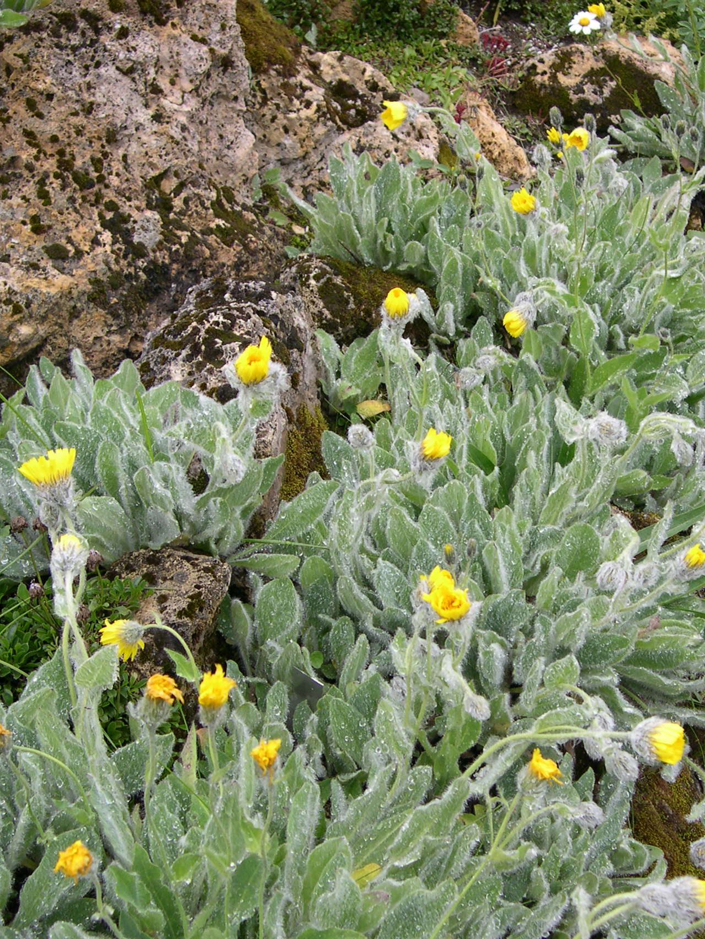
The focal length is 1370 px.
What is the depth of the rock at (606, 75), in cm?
184.0
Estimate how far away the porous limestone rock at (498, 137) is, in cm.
170.0
